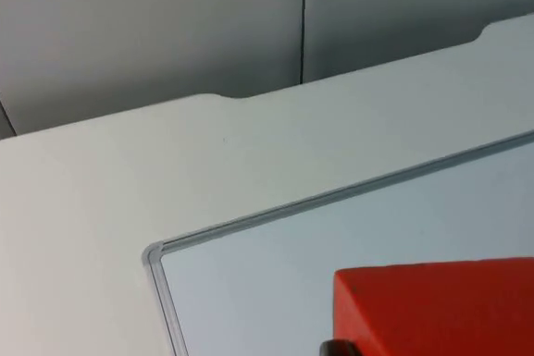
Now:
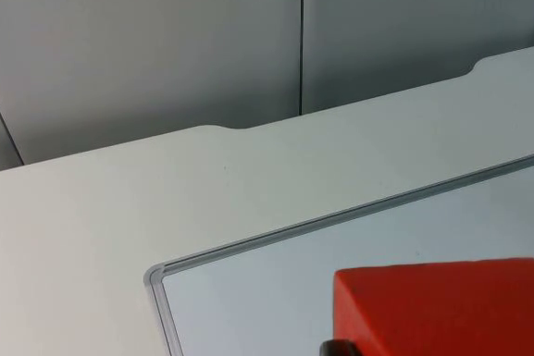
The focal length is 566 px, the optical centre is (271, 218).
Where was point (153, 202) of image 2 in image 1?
[150, 176]
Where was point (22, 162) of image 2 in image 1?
[14, 132]
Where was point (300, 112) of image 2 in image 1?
[301, 80]
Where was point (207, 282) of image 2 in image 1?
[207, 261]
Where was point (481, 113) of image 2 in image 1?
[489, 83]
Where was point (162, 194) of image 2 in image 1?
[159, 168]
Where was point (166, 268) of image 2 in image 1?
[164, 246]
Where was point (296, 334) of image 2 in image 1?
[297, 316]
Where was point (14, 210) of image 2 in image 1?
[7, 184]
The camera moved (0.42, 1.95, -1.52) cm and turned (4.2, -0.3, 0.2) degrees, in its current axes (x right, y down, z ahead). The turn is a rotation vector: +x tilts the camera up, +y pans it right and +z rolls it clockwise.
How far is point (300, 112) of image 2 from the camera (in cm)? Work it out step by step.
In image 1: (301, 80)
Lens distortion: small
Corrected for the turn = (301, 80) rotated by (-4.2, 0.3, -0.2) degrees = (303, 123)
Shift in y = 123 - 112 = 11 px
Pixels from centre = 123 - 218 = -95 px
Depth = (focal length * move down - pixels from centre * move ahead) / shift = (566 * 1.95 - (-95) * (-1.52)) / 11 = (1103.7 - 144.4) / 11 = 959.3 / 11 = 87.2 cm
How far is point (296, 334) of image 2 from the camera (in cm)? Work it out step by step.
In image 1: (297, 316)
Lens distortion: small
Corrected for the turn = (297, 316) rotated by (-4.2, 0.3, -0.2) degrees = (301, 359)
Shift in y = 359 - 334 = 25 px
Pixels from centre = 359 - 218 = 141 px
Depth = (focal length * move down - pixels from centre * move ahead) / shift = (566 * 1.95 - 141 * (-1.52)) / 25 = (1103.7 - (-214.32)) / 25 = 1318.02 / 25 = 52.7 cm
